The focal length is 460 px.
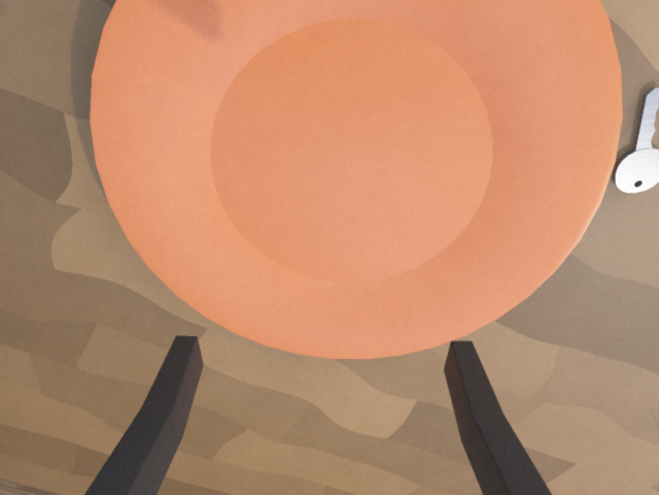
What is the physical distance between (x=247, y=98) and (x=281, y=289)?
0.111 meters

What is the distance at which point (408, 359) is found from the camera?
1.024 ft

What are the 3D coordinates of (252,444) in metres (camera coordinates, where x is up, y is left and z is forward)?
(-0.162, 0.063, 0.375)

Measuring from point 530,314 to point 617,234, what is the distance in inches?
2.67

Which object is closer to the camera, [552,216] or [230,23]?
[230,23]

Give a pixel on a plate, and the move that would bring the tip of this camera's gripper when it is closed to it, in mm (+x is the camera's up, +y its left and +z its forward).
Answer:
[355, 159], offset (76, -15, 91)

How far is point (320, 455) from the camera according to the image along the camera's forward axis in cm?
38.0

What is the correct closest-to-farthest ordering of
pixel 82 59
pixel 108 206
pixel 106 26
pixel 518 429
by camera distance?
pixel 106 26, pixel 82 59, pixel 108 206, pixel 518 429

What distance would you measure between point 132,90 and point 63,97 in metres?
0.044

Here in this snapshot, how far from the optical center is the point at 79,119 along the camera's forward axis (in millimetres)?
225

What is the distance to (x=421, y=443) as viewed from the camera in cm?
36.6

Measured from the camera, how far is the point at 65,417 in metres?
0.362

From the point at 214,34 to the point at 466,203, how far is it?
0.146m

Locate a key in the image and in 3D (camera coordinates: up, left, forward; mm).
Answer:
(642,152), at (46, -152, 221)

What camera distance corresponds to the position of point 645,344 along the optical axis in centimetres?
29.7

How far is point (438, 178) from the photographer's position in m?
0.232

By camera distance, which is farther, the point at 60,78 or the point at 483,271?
the point at 483,271

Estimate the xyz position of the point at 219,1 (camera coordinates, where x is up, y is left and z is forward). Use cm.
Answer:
(9.9, 4.4, 18.4)

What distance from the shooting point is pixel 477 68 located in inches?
7.89
